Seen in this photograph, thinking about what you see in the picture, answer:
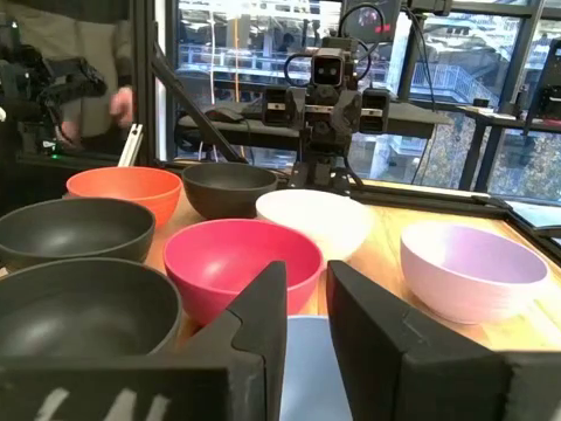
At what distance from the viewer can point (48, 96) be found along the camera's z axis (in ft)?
2.556

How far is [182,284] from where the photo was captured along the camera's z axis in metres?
0.306

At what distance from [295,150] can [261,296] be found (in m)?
1.071

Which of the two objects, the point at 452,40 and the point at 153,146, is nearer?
the point at 153,146

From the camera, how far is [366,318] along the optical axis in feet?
0.238

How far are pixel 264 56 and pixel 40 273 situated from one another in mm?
3116

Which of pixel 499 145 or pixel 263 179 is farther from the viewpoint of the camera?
pixel 499 145

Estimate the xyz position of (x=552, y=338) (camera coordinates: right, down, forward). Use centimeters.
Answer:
(28.9, 13.6, 40.5)

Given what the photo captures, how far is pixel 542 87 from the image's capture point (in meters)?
2.075

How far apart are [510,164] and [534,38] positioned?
3.440 ft

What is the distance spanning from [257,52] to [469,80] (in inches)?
71.02

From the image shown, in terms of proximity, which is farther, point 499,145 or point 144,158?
point 499,145

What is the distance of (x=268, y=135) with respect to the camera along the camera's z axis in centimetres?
112.9

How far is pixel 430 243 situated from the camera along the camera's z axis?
18.80 inches

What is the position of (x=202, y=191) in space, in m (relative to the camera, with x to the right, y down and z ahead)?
(-0.111, -0.027, 0.539)

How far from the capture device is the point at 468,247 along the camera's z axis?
476 mm

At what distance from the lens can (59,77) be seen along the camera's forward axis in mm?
818

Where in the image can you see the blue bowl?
[305, 368]
